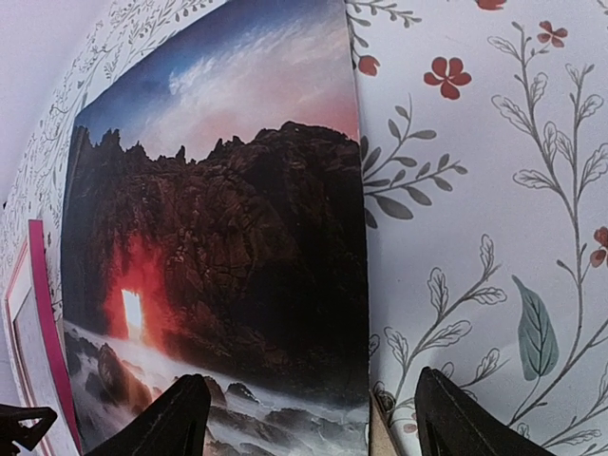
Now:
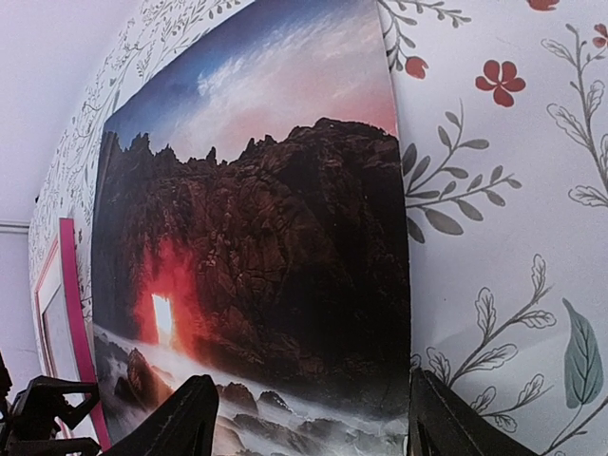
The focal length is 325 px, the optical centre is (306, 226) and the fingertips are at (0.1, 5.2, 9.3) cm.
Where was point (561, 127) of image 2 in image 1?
[505, 117]
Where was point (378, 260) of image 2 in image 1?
[338, 258]
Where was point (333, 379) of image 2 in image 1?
[297, 370]
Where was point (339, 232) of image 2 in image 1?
[302, 231]
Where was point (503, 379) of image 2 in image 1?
[459, 355]
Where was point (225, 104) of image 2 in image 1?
[195, 103]
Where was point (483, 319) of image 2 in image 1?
[436, 298]
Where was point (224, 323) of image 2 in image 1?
[192, 317]
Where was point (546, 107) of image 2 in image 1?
[491, 99]
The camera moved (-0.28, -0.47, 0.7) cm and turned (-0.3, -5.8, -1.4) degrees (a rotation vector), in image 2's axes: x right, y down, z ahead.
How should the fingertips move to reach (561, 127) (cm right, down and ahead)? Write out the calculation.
In image 1: (505, 117)
Lens distortion: too large to triangulate
Estimated depth ≈ 7.4 cm
Right of the camera ≈ 7.8 cm
Down from the camera ≈ -3.0 cm
Offset = (right, down, depth) - fingertips = (7.8, -3.0, 7.4) - (0.1, 5.2, 9.3) = (7.7, -8.2, -1.9) cm
Between the fingers? no
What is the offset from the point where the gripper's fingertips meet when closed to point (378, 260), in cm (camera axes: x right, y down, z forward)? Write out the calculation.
In image 1: (338, 258)
Lens distortion: too large to triangulate
Estimated depth ≈ 10.6 cm
Right of the camera = (x - centre x) * depth / focal length = (378 - 306) * 10.6 / 325 = 2.3 cm
Down from the camera = (y - centre y) * depth / focal length = (260 - 226) * 10.6 / 325 = 1.1 cm
Offset = (right, down, depth) - fingertips = (2.3, 1.1, 10.6) - (0.1, 5.2, 9.3) = (2.2, -4.1, 1.3) cm
Between the fingers? no
